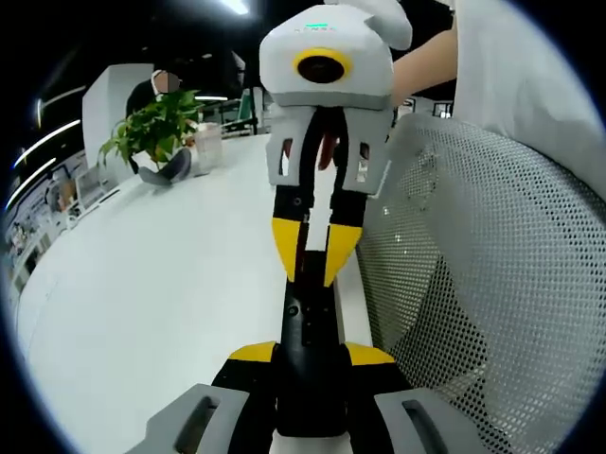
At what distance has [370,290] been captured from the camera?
19.8 cm

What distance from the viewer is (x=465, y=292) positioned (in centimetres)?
10.7

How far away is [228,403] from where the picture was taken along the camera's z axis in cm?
4.9

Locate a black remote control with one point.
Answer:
(308, 326)

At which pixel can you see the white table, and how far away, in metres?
(161, 274), 0.179 metres

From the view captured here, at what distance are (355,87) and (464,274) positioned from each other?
14.2cm

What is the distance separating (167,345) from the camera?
116mm

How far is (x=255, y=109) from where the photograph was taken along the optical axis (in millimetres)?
1405

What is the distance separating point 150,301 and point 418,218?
0.911 feet

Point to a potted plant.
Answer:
(156, 123)

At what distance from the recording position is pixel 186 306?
5.89 inches

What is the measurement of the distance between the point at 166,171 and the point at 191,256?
0.436m

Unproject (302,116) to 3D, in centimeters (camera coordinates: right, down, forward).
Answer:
(-0.8, -8.9, 11.7)

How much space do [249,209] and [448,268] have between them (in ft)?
0.889

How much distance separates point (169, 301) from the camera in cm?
15.2

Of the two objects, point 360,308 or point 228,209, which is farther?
point 228,209

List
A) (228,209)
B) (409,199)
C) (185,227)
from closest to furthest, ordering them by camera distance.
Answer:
1. (409,199)
2. (185,227)
3. (228,209)

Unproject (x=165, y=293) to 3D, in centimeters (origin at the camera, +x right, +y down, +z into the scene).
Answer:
(-15.1, 4.9, 15.9)

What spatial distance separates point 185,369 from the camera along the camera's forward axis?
10.3cm

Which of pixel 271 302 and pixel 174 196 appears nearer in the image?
pixel 271 302
